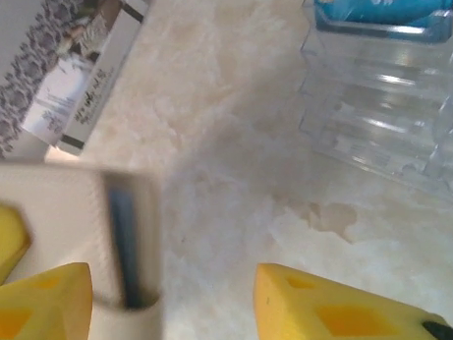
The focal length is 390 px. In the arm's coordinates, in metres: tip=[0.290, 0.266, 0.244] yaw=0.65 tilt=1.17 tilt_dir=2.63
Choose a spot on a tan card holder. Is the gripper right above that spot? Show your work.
Tan card holder: pixel (60, 200)
Spot straight below the gripper: (431, 335)
Gap right in the picture ≈ -0.042 m
Gap up in the picture ≈ 0.031 m
Picture right, in the arm's axes = (cos(yaw), sin(yaw)) = (cos(0.65), sin(0.65)) = (0.796, 0.605)
Picture up, in the arm's axes = (-sin(yaw), cos(yaw)) = (-0.605, 0.796)
Move = gap right × picture right + gap up × picture up = -0.042 × (0.796, 0.605) + 0.031 × (-0.605, 0.796) = (-0.052, -0.001) m
New position = tip + move = (0.290, 0.266) + (-0.052, -0.001) = (0.238, 0.265) m
Length of the move = √((-0.052)² + (-0.001)²) = 0.052 m
Lined up (within 0.02 m)? 0.052 ≥ 0.02, so no
